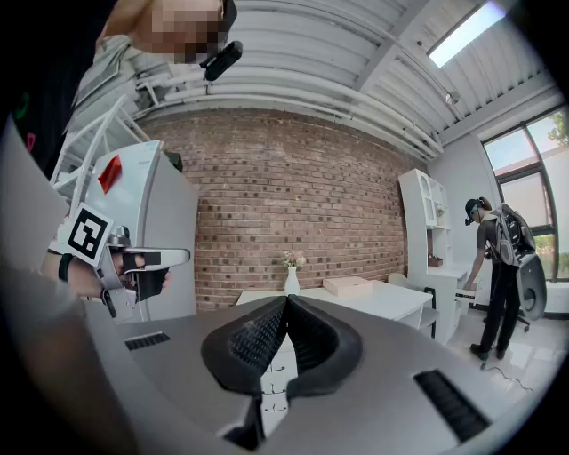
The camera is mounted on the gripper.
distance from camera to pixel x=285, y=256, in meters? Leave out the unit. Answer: 0.964
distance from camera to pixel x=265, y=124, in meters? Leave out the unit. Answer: 1.201
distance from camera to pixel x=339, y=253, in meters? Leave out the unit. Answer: 1.168
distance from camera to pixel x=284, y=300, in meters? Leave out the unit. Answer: 0.099
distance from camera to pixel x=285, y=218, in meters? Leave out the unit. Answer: 1.119
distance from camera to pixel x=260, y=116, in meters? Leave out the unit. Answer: 1.206
